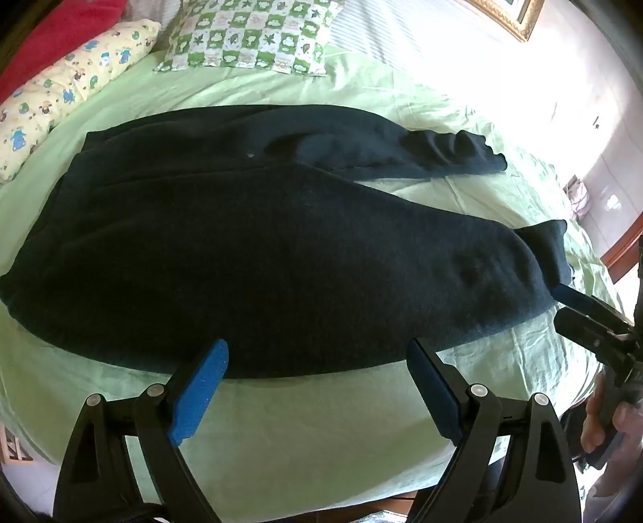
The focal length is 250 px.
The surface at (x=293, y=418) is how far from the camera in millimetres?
122 mm.
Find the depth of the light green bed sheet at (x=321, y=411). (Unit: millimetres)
128 mm.
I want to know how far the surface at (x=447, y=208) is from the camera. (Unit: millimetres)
255 mm.
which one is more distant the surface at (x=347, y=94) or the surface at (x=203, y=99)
The surface at (x=347, y=94).
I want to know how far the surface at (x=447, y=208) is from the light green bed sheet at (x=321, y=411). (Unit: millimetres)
250 mm.
